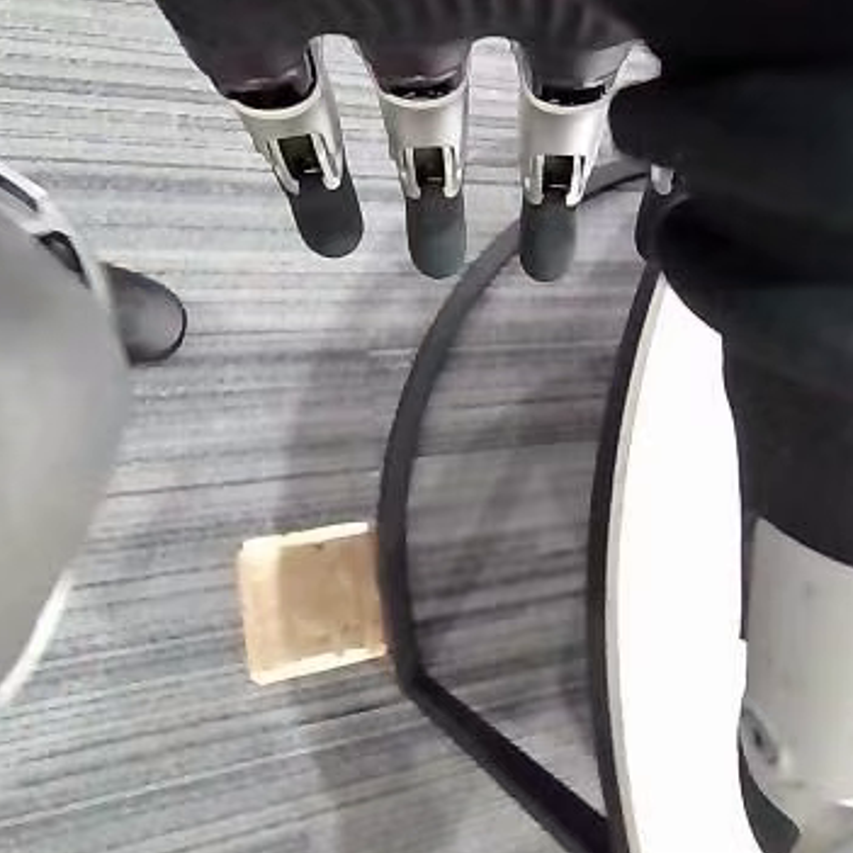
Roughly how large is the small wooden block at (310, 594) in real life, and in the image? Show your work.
Physical span ≈ 10.7 cm
Edge pixels: (301, 532), (321, 669)
Apparent span = √((321 − 301)² + (669 − 532)²) = 138 px
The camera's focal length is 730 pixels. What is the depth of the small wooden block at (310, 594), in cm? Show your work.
Depth = focal length × physical span ÷ apparent span = 730 × 10.7 ÷ 138 = 56.6 cm
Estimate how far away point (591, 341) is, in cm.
67.5
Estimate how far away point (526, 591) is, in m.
0.637
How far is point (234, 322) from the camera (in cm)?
56.1
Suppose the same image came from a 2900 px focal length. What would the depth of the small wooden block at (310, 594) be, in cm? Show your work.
Depth = focal length × physical span ÷ apparent span = 2900 × 10.7 ÷ 138 = 224.9 cm
